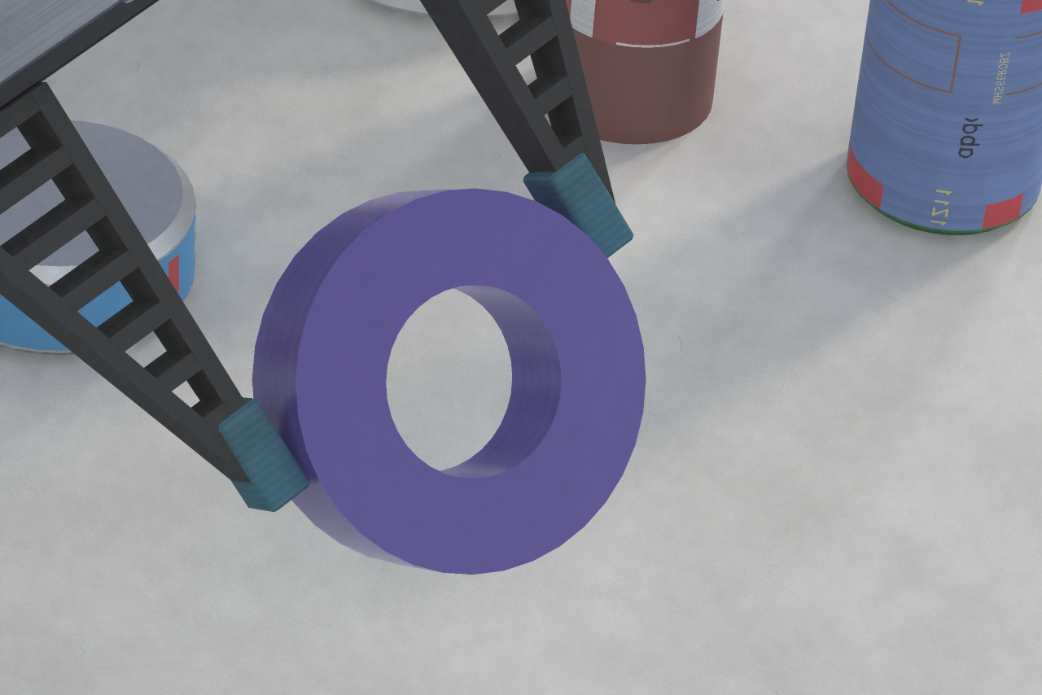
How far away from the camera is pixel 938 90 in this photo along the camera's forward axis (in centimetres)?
122.6

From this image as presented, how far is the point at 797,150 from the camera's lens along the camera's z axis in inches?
51.07

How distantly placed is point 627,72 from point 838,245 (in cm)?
9.2

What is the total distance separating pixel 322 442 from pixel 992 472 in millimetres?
584

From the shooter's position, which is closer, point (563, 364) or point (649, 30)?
point (563, 364)

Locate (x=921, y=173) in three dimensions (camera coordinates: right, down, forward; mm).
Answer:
(131, -57, 1247)

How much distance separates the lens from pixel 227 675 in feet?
3.542

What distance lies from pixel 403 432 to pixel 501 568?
539mm

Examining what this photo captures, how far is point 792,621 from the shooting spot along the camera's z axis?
1.113 metres

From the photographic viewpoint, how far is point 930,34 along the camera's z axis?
1.215 meters

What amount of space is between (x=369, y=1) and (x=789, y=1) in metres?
0.152

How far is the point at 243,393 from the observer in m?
1.177

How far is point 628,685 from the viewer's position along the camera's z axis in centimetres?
108.7

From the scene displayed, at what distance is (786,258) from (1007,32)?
10.6cm

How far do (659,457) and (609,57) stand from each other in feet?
0.556

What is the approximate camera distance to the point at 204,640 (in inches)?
42.92

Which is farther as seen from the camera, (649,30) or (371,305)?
(649,30)

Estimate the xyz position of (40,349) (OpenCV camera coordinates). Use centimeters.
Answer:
(-14.9, 0.1, 117.9)

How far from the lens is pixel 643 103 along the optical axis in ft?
4.210

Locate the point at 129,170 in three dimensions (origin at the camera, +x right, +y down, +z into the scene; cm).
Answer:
(-12.4, -5.6, 120.5)

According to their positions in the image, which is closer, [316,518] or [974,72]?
[316,518]
